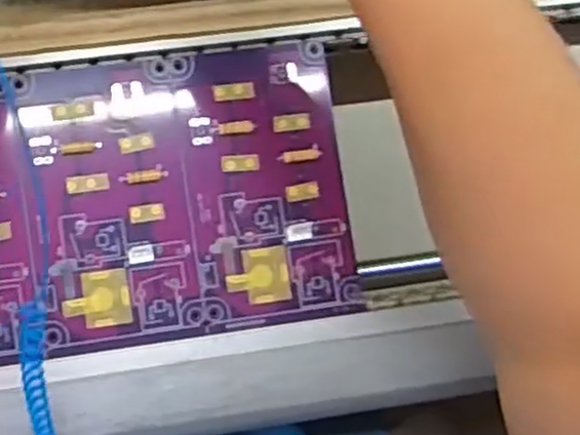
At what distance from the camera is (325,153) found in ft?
1.35

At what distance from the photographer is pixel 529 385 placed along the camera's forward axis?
35.3 centimetres

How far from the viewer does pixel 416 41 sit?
309 millimetres

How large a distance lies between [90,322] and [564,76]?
229mm

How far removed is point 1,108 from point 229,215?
0.429 ft

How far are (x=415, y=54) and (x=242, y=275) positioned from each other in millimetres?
143

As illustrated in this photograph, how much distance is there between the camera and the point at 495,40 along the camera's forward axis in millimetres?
303

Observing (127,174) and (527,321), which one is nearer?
(527,321)

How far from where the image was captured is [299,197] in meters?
0.41

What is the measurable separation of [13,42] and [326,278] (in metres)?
0.20

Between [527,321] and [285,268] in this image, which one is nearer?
[527,321]

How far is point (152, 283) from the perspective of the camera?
37.6 cm

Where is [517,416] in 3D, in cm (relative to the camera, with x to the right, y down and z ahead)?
(9.2, 8.6, 36.0)

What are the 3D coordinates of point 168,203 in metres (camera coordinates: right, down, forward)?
(-0.065, -0.007, 0.381)

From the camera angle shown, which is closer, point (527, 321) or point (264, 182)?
point (527, 321)

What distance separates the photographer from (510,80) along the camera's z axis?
11.96 inches

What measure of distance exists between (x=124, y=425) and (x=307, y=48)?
0.722 feet

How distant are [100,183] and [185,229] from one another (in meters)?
0.05

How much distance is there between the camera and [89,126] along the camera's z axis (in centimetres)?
37.0

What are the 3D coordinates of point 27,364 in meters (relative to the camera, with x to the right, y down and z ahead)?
(-0.114, 0.064, 0.304)

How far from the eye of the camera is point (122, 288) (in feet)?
1.21
